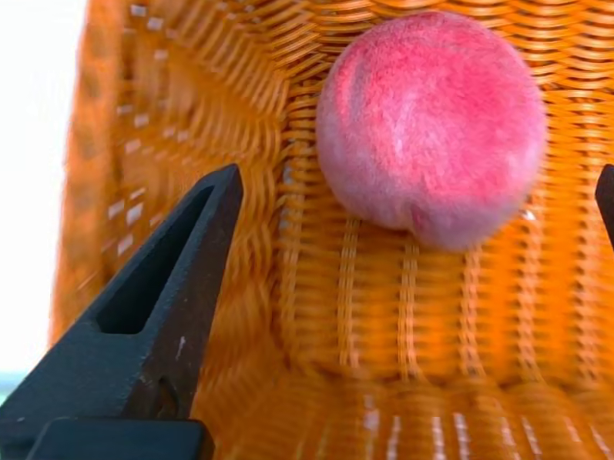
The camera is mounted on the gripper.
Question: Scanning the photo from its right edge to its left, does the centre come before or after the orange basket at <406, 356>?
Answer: after

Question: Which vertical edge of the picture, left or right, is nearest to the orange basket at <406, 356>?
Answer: right

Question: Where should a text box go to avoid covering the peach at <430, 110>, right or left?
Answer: left

